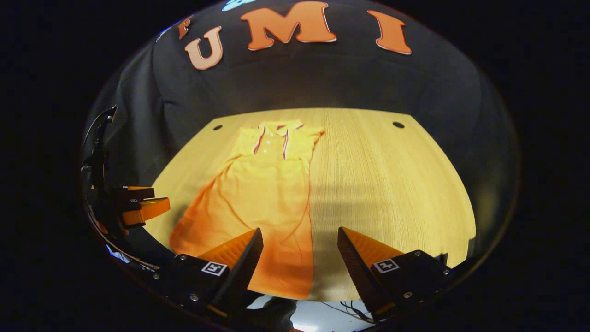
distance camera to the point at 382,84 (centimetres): 45
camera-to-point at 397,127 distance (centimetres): 46
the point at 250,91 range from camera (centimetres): 61
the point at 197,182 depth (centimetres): 37
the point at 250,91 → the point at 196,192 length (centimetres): 58
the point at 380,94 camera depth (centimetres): 50
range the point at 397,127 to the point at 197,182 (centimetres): 73
